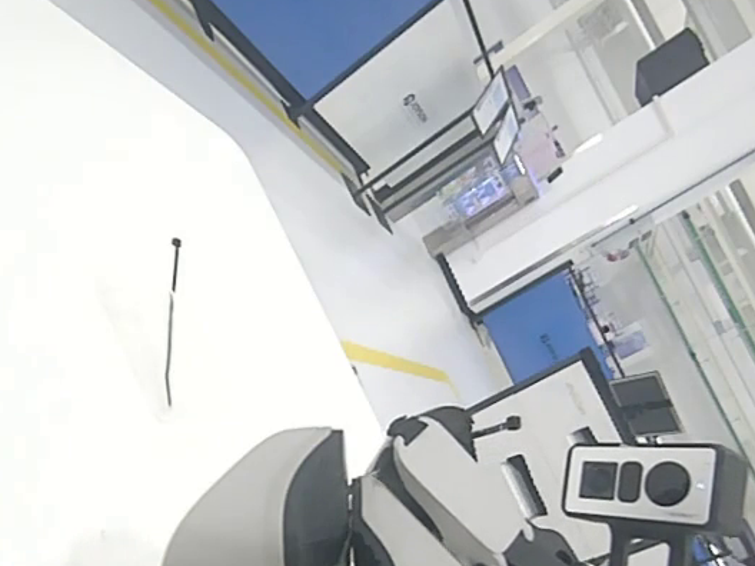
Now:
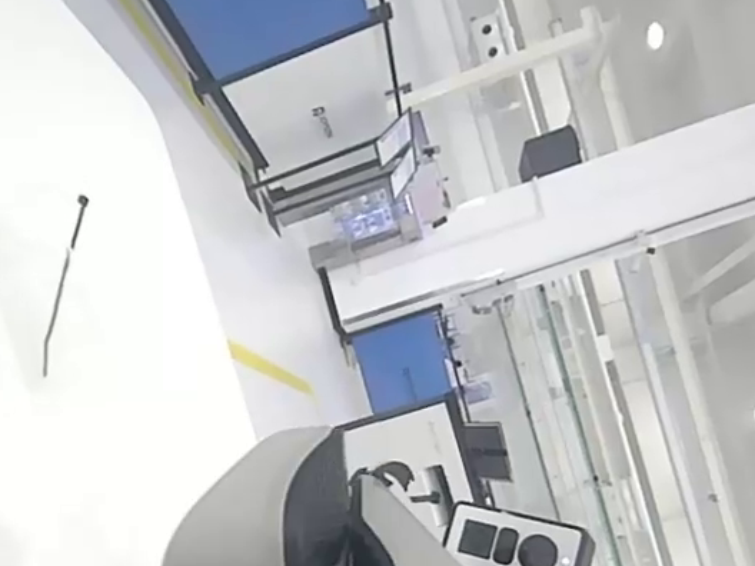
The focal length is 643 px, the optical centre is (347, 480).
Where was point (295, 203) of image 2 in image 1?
[402, 197]
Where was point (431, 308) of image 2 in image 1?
[560, 266]
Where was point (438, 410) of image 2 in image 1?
[575, 370]
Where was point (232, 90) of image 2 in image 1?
[323, 106]
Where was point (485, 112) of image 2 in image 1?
[587, 44]
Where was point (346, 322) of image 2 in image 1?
[473, 302]
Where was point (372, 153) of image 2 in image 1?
[470, 125]
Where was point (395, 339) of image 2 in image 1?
[528, 308]
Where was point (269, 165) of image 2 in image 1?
[370, 166]
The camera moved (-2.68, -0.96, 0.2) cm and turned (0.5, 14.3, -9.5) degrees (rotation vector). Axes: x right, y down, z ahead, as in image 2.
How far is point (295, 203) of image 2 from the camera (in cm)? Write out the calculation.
Same point in image 1: (402, 197)
Lens distortion: small
Without the rotation = (402, 197) rotated by (-0.5, -14.3, 9.5) degrees = (287, 203)
Disparity in x = 287 - 295 = -8 px, too small to triangulate
Depth ≈ 382.3 cm
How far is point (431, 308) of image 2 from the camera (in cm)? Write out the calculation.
Same point in image 1: (560, 266)
Lens distortion: small
Without the rotation = (560, 266) rotated by (-0.5, -14.3, 9.5) degrees = (422, 307)
Disparity in x = 422 - 431 = -9 px, too small to triangulate
Depth ≈ 475.9 cm
